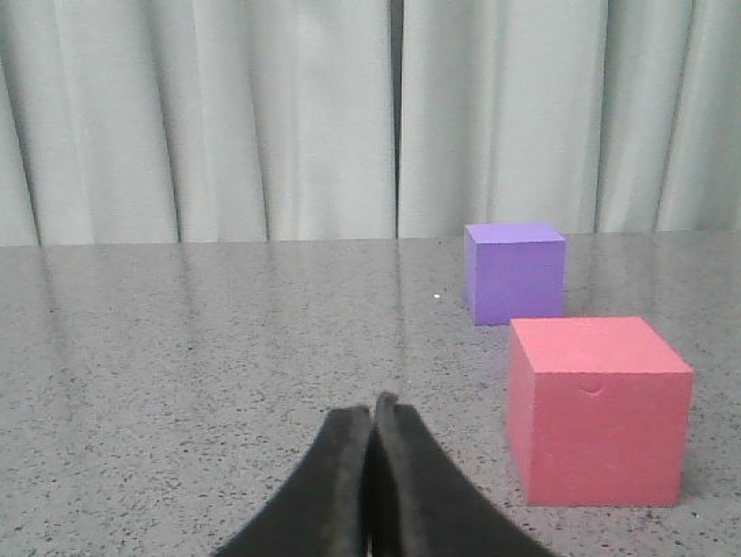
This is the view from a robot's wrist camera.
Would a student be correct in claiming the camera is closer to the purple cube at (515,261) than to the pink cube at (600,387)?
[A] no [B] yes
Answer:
A
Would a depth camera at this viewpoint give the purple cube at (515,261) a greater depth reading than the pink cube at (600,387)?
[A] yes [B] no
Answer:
A
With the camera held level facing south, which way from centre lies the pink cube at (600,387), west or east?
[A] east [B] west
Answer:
B
